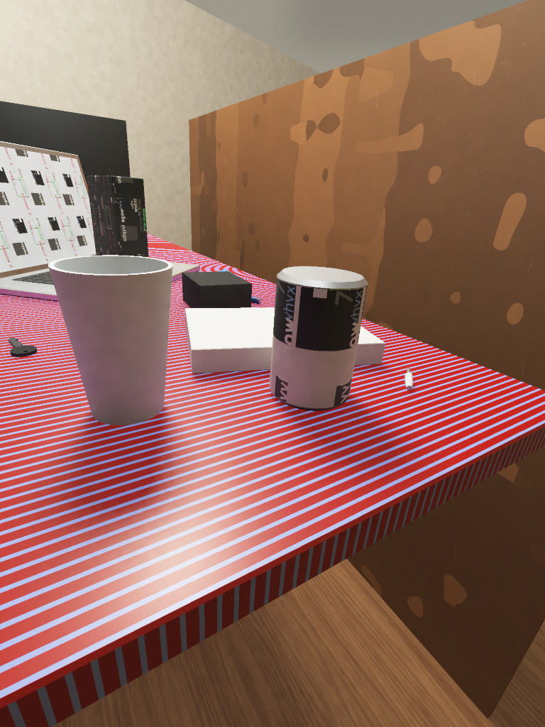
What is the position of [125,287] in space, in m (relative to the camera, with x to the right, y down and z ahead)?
(-0.092, -0.047, 0.233)

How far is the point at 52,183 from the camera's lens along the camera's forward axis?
0.753 m

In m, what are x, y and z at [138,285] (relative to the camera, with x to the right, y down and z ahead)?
(-0.085, -0.050, 0.237)

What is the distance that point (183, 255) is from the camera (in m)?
1.067

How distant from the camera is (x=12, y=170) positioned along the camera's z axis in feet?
2.182

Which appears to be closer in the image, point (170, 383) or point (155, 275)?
point (155, 275)

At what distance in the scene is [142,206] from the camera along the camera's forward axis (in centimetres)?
43.1

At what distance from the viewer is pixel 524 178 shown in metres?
0.629

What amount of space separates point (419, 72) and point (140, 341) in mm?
852

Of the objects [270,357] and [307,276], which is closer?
[307,276]

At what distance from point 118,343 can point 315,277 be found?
14.9 centimetres

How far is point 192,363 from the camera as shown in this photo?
364 millimetres

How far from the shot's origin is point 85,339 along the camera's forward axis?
24.7cm

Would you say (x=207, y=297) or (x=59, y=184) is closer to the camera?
(x=207, y=297)

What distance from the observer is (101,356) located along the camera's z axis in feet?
0.825

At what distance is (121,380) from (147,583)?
0.451 ft

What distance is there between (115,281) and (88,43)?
11.310 ft
